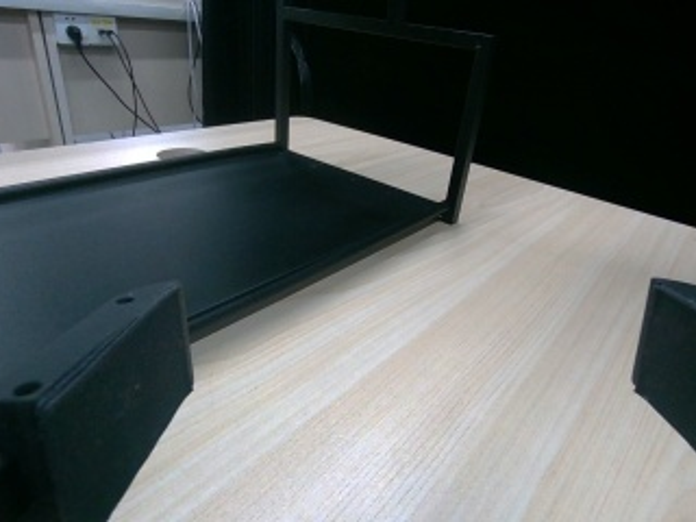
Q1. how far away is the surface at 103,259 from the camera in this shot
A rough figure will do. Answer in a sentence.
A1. The surface at 103,259 sits 11 in from the camera.

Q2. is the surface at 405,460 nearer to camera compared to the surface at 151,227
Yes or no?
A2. yes

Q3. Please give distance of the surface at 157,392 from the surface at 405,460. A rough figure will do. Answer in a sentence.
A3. The real-world distance between the surface at 157,392 and the surface at 405,460 is approximately 5 in.

